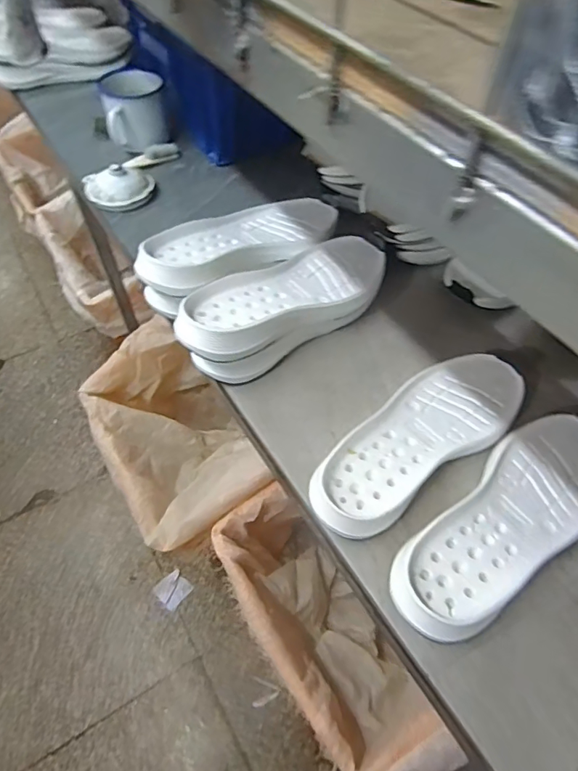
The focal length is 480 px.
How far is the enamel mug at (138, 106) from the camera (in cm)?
82.0
